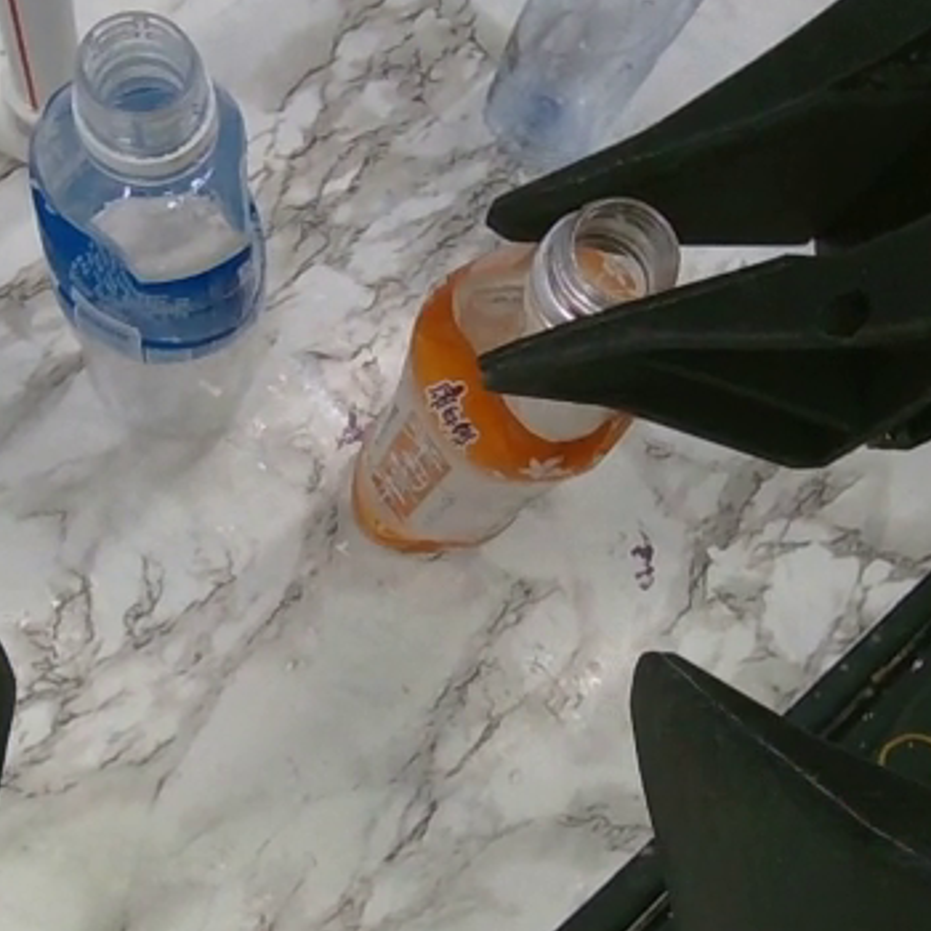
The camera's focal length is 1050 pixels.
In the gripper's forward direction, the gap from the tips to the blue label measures 14.2 centimetres.
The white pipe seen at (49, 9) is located 27.2 centimetres from the end effector's fingertips.
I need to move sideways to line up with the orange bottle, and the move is 3.1 centimetres right.
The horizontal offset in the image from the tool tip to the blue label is 4.2 centimetres left.
